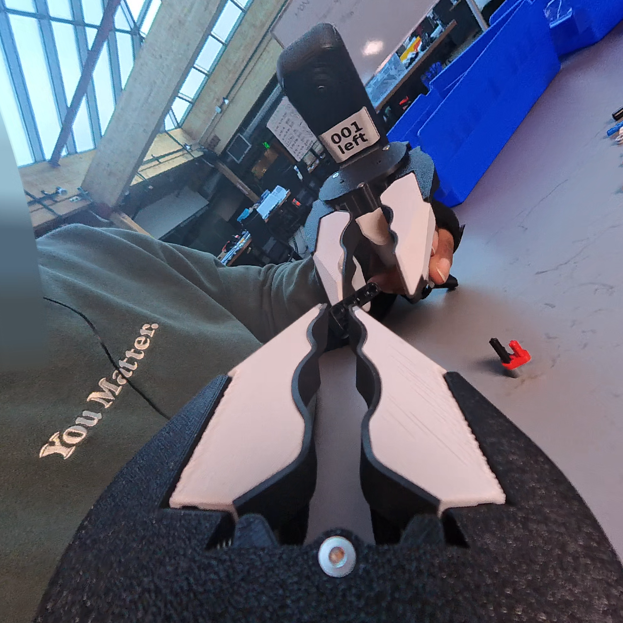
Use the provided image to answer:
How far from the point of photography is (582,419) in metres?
0.14

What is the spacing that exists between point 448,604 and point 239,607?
0.03 metres

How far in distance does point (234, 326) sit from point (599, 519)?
341 mm

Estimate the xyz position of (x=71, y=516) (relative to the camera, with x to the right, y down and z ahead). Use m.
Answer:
(-0.144, 0.125, 0.205)

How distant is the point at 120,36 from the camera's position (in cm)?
568.0

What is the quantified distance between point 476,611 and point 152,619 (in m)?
0.04

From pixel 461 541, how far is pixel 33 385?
28.3 cm

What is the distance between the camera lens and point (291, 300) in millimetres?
453

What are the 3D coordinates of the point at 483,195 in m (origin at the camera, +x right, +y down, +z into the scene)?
(0.204, -0.134, 0.392)

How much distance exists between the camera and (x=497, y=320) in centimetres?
23.3

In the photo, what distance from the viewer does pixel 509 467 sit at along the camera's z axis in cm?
6.3

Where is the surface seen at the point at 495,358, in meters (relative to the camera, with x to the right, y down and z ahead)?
(0.123, 0.032, 0.211)

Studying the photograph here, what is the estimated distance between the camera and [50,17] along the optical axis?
4925mm

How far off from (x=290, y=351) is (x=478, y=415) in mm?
56

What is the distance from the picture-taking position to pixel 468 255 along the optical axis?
1.077ft

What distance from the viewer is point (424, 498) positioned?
5.9 centimetres

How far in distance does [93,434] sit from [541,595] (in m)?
0.27

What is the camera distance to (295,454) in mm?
70
